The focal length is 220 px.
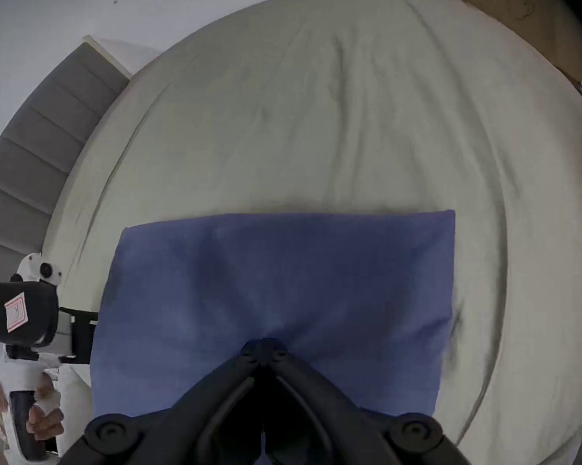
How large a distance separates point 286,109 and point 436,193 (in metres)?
0.148

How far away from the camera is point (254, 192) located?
0.534ft

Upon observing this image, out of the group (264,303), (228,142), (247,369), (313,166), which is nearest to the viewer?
(247,369)

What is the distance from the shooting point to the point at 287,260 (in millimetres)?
121

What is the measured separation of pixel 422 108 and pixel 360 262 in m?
0.145

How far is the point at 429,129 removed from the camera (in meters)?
0.139

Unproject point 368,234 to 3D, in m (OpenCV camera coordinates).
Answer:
(0.043, 0.001, 0.118)

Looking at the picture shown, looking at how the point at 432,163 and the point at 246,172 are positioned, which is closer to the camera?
the point at 432,163

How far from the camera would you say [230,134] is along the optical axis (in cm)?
20.0

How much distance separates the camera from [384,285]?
0.353ft

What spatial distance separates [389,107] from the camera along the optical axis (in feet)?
0.515

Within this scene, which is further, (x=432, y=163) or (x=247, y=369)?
(x=432, y=163)

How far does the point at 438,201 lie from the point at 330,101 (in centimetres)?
12.6

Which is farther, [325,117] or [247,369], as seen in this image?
[325,117]

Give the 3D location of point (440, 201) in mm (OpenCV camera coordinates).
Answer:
(94, -21, 119)

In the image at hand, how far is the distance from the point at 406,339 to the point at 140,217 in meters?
0.258

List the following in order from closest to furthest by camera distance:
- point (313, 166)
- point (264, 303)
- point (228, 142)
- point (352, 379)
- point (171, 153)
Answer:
point (352, 379), point (264, 303), point (313, 166), point (228, 142), point (171, 153)

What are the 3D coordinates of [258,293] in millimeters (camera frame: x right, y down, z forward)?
(-18, 35, 120)

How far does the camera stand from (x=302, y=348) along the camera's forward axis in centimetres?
10.4

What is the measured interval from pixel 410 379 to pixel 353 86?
0.231 meters

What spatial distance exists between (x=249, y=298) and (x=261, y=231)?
4.0cm

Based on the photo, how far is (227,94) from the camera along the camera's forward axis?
0.783ft

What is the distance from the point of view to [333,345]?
102 mm
